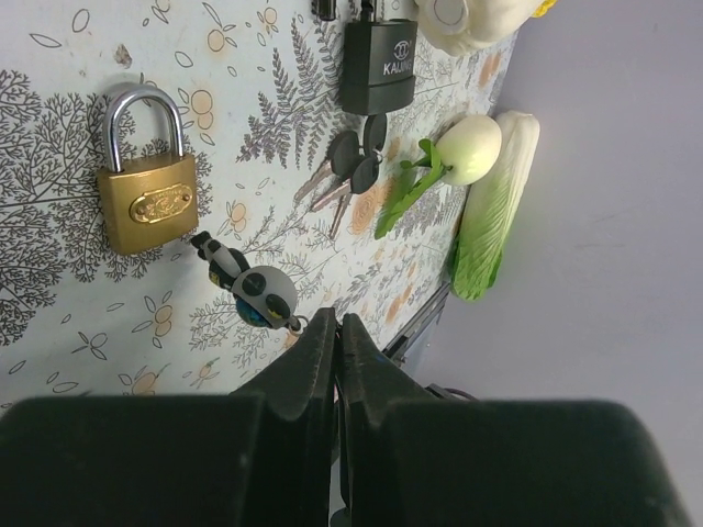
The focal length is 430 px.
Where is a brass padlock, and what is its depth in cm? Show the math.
Pixel: (147, 192)
Opposite edges: (143, 84), (149, 249)
Size in pixels = sqrt((149 - 143)**2 + (249 - 84)**2) = 165 px
Physical size ~ 5.8 cm
Distance from the camera = focal length * physical size / size in pixels = 430 * 5.8 / 165 = 15.1 cm
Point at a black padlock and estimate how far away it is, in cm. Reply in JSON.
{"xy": [377, 87], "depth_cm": 24.4}
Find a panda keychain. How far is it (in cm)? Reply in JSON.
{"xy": [265, 291], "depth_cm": 16.8}
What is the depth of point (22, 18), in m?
0.11
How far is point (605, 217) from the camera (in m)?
0.63
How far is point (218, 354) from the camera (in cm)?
24.9
